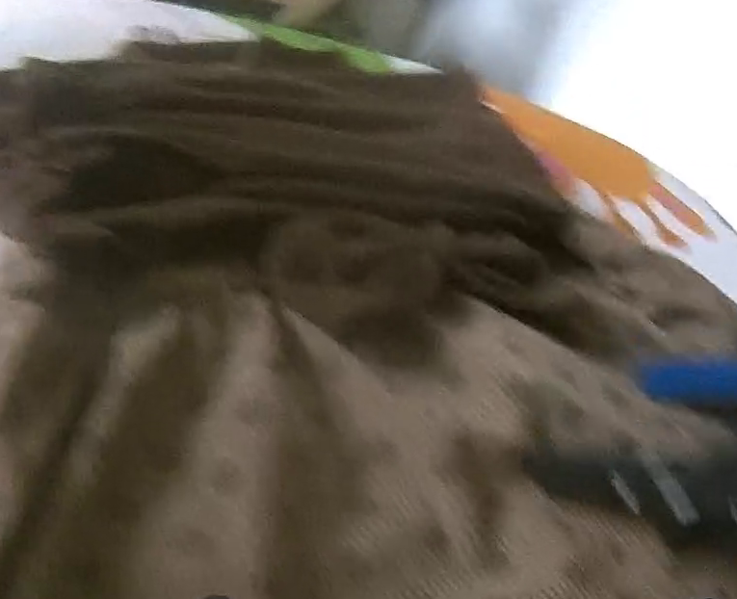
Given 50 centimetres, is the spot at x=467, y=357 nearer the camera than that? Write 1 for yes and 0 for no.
1

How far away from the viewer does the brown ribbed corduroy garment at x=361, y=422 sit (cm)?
22.3 centimetres

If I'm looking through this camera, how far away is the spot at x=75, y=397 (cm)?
18.9 centimetres

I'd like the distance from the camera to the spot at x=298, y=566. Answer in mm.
180 millimetres

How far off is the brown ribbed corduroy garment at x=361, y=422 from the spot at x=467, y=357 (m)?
0.054 metres

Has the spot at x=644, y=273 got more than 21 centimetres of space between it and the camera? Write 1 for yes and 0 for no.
1

